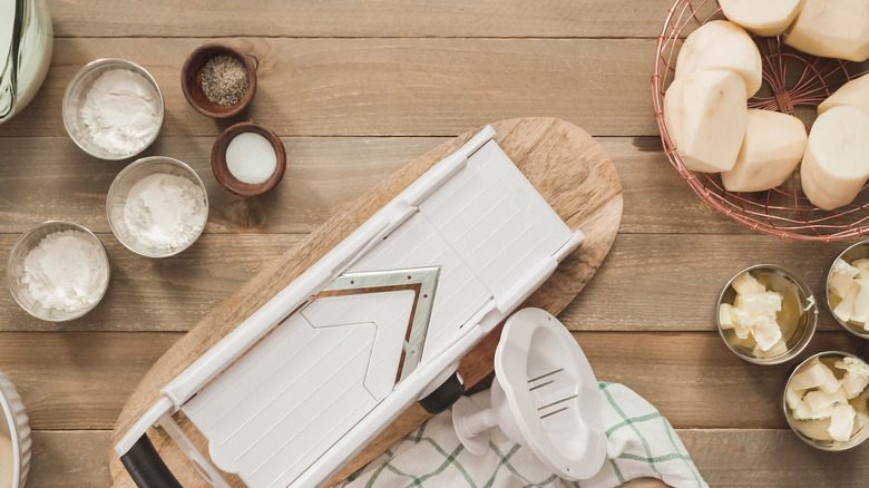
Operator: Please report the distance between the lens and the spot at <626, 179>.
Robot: 75.1 centimetres
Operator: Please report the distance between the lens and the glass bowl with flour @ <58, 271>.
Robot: 71.6 centimetres
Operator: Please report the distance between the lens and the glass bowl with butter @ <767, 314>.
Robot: 72.3 centimetres
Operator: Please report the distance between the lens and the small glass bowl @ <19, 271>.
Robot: 71.3 centimetres
